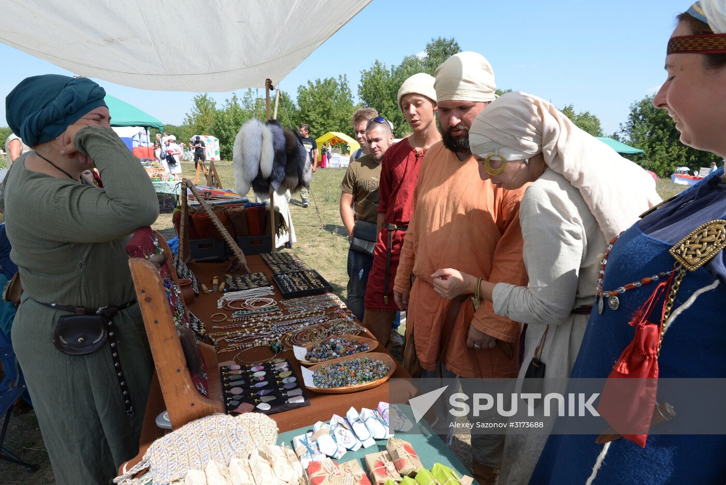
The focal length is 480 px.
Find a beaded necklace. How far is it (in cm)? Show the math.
Pixel: (624, 288)
Edge pixels: (595, 292), (678, 265)
Span in pixels = √((678 - 595)² + (292 - 265)²) = 87 px
Actual span ≈ 16.6 cm
Distance from the camera = focal length · actual span / span in pixels = 480 · 16.6 / 87 = 91.6 cm
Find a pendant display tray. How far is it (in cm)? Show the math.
Pixel: (252, 390)
Edge pixels: (222, 385), (306, 395)
Span in pixels = √((306 - 222)² + (395 - 385)²) = 85 px
Actual span ≈ 24.6 cm
Distance from the camera = focal length · actual span / span in pixels = 480 · 24.6 / 85 = 138.9 cm
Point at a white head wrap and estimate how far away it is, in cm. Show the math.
Pixel: (566, 157)
Edge pixels: (486, 107), (649, 208)
Span in pixels = √((649 - 486)² + (208 - 107)²) = 192 px
Actual span ≈ 45.8 cm
Distance from the camera = focal length · actual span / span in pixels = 480 · 45.8 / 192 = 114.5 cm
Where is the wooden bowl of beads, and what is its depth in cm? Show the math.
Pixel: (362, 385)
Edge pixels: (306, 386), (397, 363)
Span in pixels = √((397 - 306)² + (386 - 363)²) = 94 px
Actual span ≈ 29.0 cm
Distance from the camera = focal length · actual span / span in pixels = 480 · 29.0 / 94 = 148.1 cm
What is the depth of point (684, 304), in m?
0.778
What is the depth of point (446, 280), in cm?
141.2
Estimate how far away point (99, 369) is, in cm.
132.6
